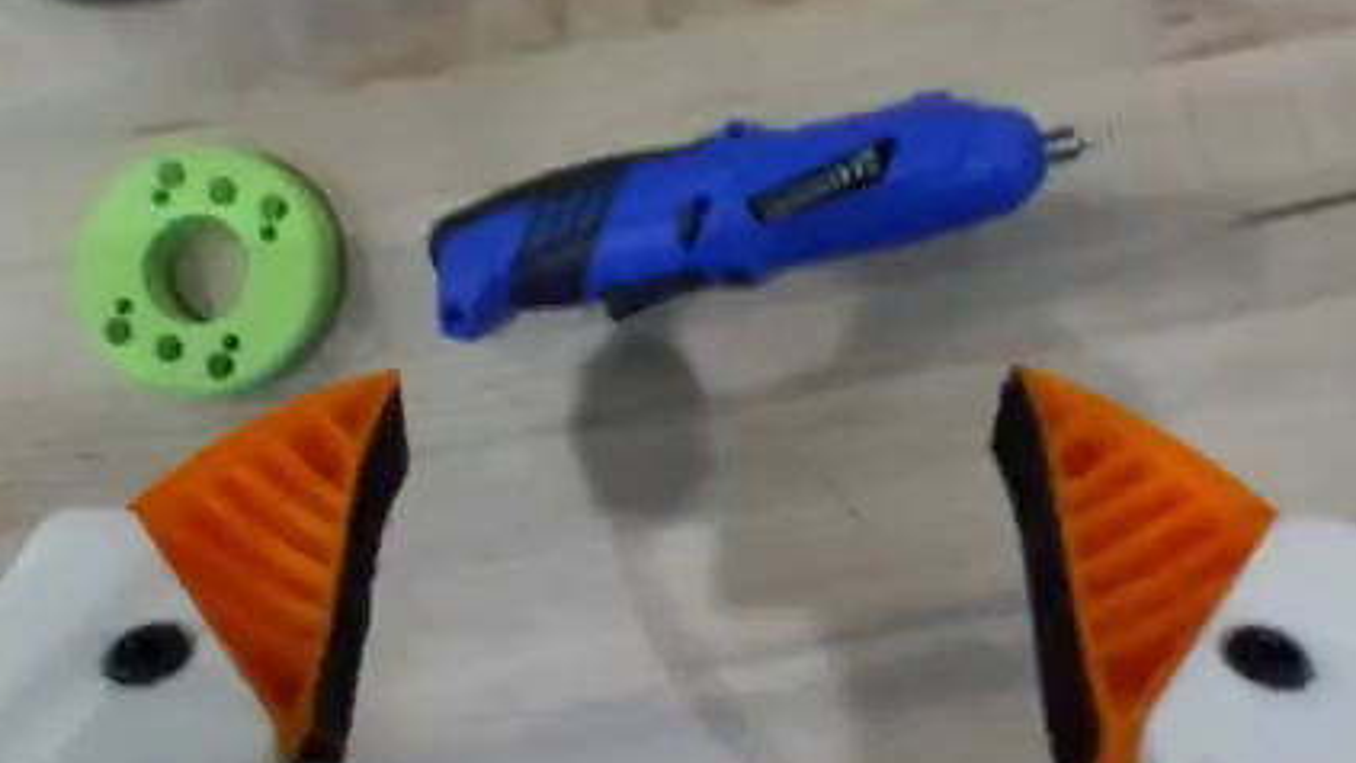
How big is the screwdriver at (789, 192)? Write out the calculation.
Actual size: about 19.7 cm
Endpoints: (437, 284), (1036, 128)
Size in the image = sqrt((1036 - 437)^2 + (284 - 128)^2) = 619 px
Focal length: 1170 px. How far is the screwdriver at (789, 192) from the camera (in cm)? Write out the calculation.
Depth = focal length * actual size / size in the image = 1170 * 19.7 / 619 = 37.2 cm
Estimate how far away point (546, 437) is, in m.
0.415
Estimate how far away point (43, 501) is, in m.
0.424
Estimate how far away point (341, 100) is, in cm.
42.3
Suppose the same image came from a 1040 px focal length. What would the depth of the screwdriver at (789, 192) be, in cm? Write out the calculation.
Depth = focal length * actual size / size in the image = 1040 * 19.7 / 619 = 33.1 cm
